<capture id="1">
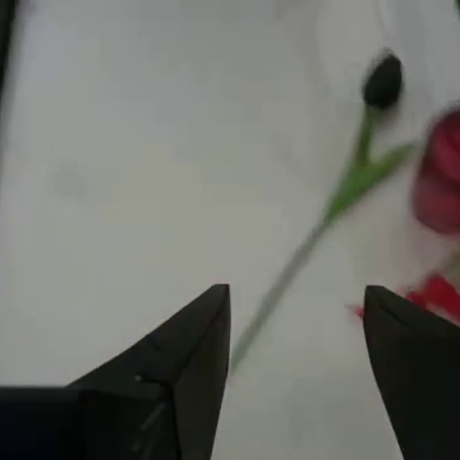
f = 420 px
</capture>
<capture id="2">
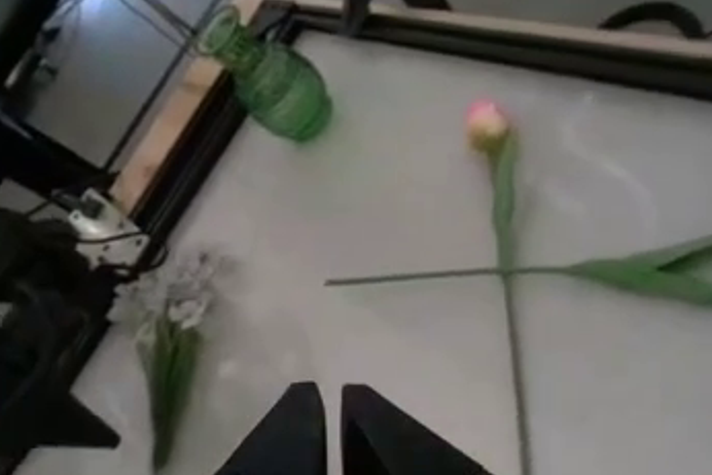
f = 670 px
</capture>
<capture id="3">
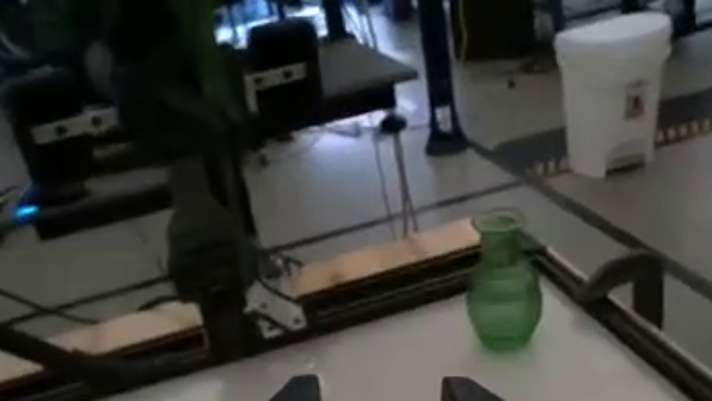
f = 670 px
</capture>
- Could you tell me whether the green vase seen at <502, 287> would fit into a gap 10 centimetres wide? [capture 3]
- yes
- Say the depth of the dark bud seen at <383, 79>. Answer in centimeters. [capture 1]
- It's roughly 34.1 centimetres from the lens.
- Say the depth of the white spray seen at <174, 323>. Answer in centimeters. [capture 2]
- The white spray seen at <174, 323> sits about 66.1 centimetres away.
